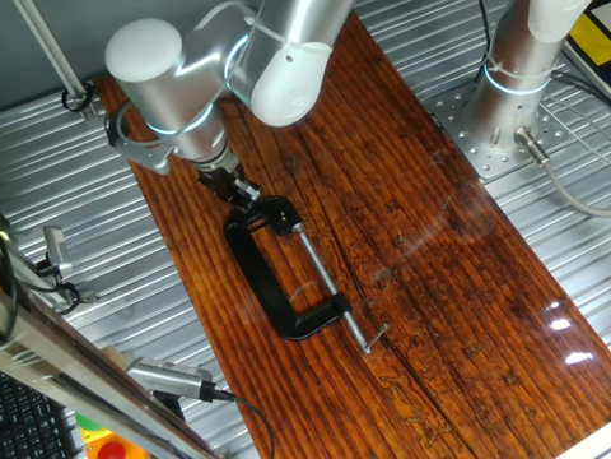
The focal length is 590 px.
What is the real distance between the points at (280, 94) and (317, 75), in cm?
5.6
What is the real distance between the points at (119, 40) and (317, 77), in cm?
23.5
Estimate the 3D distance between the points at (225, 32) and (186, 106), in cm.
11.1
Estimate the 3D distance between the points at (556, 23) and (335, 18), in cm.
42.9
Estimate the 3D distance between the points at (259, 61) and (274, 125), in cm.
8.2
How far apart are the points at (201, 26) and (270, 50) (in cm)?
10.8
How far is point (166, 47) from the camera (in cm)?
69.4
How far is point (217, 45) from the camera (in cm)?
72.7
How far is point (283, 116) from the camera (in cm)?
74.3
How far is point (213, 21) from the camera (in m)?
0.744
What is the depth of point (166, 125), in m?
0.789
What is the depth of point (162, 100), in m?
0.743
